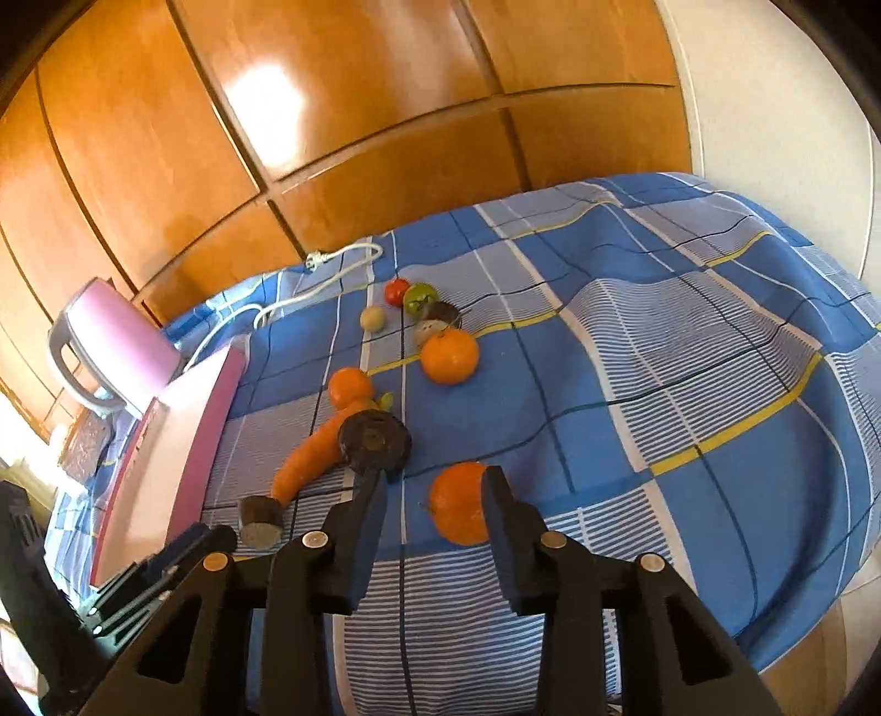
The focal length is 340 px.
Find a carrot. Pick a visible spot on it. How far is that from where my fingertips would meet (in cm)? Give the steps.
Where the fingertips would meet: at (436, 477), depth ~ 12.9 cm
Carrot: at (319, 451), depth ~ 20.5 cm
Ahead = object depth - fingertip depth = 20.5 - 12.9 = 7.6 cm
Right of the fingertips ~ -7.4 cm
Down from the fingertips ~ 0.6 cm
Straight-line distance = sqrt(ahead**2 + right**2 + down**2) = sqrt(7.6**2 + (-7.4)**2 + 0.6**2) = 10.6 cm
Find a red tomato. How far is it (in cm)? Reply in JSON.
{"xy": [396, 289], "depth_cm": 33.0}
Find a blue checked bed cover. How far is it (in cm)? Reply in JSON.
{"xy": [674, 386], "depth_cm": 16.8}
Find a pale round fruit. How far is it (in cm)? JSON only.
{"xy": [371, 316], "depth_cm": 31.4}
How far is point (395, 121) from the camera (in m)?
0.385
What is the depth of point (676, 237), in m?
0.271
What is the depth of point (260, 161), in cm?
39.2
